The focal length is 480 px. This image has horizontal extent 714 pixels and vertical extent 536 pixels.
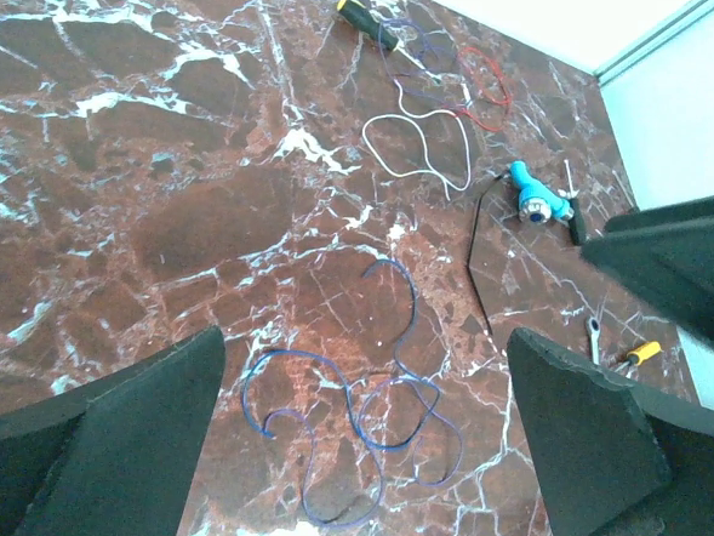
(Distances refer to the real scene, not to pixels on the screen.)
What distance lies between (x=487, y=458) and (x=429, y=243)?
8.89 inches

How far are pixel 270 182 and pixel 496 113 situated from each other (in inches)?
14.97

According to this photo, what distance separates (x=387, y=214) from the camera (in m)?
0.494

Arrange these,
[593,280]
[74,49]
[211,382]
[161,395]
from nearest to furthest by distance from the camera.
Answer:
[161,395]
[211,382]
[74,49]
[593,280]

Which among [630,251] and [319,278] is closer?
[630,251]

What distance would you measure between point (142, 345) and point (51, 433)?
0.948ft

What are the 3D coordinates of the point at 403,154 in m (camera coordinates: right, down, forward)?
(0.052, -0.128, 0.535)

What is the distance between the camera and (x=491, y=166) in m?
0.612

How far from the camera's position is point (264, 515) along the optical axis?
0.339 metres

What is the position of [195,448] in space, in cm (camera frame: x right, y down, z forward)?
(-4.3, 4.8, 12.5)

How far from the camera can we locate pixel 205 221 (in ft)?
1.278

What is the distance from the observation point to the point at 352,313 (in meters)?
0.432

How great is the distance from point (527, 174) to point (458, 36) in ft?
0.752

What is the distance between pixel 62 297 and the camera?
1.052 ft

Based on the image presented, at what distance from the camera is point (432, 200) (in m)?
0.535

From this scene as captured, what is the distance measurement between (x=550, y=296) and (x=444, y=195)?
0.190 metres

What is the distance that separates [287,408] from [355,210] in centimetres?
20.2

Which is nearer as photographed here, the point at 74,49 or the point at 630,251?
the point at 630,251

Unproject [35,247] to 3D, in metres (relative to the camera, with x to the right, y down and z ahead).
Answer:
(-0.217, -0.014, 0.322)

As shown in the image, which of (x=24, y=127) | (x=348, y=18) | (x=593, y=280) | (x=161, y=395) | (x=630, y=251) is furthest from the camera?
(x=593, y=280)

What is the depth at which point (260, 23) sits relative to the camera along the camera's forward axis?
0.490 meters

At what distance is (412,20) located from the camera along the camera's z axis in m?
0.629

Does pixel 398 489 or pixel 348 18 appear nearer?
pixel 398 489
